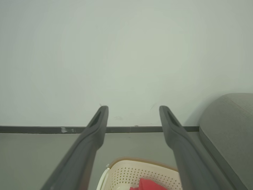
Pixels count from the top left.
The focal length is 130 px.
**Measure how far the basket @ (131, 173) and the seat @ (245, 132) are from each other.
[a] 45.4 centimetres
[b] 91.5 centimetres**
a

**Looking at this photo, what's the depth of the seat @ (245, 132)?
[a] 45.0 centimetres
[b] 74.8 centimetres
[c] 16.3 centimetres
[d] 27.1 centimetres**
a

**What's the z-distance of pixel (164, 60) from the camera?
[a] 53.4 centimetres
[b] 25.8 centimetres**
a

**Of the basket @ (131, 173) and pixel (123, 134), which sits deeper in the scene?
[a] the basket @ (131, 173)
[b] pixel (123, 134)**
b

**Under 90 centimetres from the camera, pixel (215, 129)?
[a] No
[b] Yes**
b

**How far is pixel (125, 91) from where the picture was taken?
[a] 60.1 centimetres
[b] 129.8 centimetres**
a

